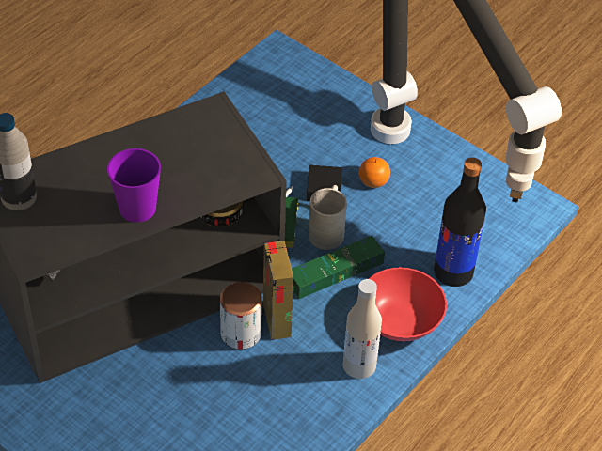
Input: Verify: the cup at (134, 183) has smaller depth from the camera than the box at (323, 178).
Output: Yes
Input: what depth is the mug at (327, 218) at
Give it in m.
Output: 2.65 metres
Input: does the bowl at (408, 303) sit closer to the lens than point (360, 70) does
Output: Yes
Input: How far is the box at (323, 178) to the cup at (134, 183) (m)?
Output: 0.53 metres
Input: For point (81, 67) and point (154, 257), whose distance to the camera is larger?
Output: Point (81, 67)
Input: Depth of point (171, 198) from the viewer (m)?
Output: 2.40 metres
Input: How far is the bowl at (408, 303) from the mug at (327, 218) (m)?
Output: 0.22 metres
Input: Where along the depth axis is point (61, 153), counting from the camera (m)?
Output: 2.46 metres
